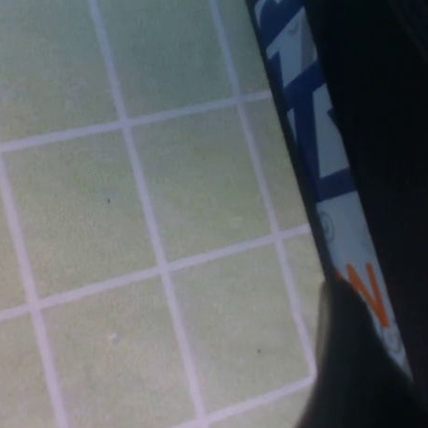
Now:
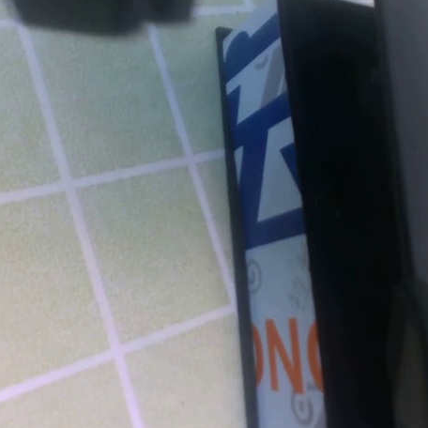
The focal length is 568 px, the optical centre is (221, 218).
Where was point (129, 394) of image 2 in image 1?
[286, 271]
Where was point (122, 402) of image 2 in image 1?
[280, 276]
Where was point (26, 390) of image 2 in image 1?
[209, 259]
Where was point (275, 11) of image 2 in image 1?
out of view
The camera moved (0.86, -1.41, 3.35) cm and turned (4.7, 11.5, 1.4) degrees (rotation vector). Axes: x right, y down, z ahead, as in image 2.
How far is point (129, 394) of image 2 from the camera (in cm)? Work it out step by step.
Same point in image 1: (286, 271)
Lens distortion: small
Corrected for the turn = (286, 271) rotated by (-4.7, -11.5, -1.4) degrees = (173, 318)
Parallax in y = 318 - 394 = -76 px
Pixels from centre = 318 - 218 = 100 px
Depth = (focal length × move down - pixels from centre × move ahead) / parallax = (568 × (-1.41) - 100 × 3.35) / (-76) = (-800.88 - 335) / (-76) = -1135.88 / (-76) = 14.9 cm
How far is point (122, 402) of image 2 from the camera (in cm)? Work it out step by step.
Same point in image 1: (280, 276)
Lens distortion: small
Corrected for the turn = (280, 276) rotated by (-4.7, -11.5, -1.4) degrees = (168, 324)
Parallax in y = 324 - 402 = -78 px
Pixels from centre = 324 - 218 = 106 px
Depth = (focal length × move down - pixels from centre × move ahead) / parallax = (568 × (-1.41) - 106 × 3.35) / (-78) = (-800.88 - 355.1) / (-78) = -1155.98 / (-78) = 14.8 cm
